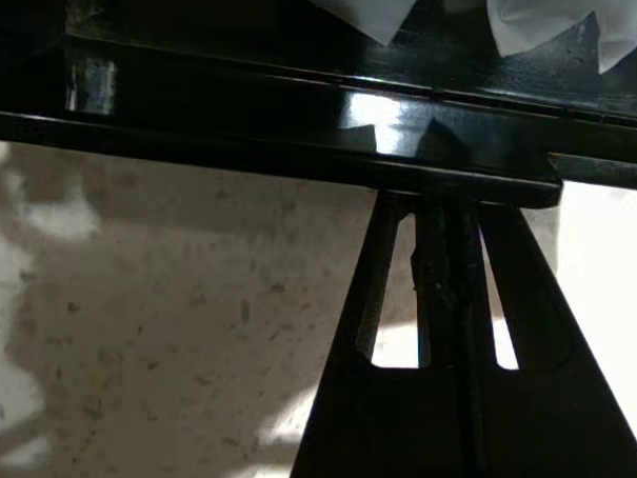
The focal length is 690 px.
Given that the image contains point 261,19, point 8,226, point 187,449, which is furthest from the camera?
point 187,449

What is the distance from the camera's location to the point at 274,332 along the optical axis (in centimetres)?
16.2

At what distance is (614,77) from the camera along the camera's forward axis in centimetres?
13.1

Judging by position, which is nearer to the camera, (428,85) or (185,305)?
(428,85)

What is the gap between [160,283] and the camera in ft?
0.51

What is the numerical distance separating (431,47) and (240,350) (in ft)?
0.27

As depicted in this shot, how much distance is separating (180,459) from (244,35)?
0.11 metres

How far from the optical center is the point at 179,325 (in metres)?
0.16

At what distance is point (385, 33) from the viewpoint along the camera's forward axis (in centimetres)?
12.7

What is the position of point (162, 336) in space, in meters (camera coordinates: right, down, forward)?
(-0.035, 0.022, 0.161)

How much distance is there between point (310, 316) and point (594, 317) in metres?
0.07

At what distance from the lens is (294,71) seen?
0.13 meters

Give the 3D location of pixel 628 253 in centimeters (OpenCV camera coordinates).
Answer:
(7.4, 0.3, 15.7)

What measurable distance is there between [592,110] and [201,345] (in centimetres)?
10.2

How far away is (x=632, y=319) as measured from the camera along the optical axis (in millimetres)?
164

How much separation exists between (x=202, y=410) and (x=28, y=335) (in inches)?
1.69

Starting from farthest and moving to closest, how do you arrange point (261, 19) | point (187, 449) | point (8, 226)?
point (187, 449)
point (8, 226)
point (261, 19)

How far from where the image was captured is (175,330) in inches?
6.34

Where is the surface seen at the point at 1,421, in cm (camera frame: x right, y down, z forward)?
(-7.3, 4.2, 17.0)

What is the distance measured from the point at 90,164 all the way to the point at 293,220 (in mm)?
43

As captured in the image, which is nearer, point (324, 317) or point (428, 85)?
point (428, 85)

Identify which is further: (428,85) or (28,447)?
(28,447)

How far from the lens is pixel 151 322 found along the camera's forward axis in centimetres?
16.0
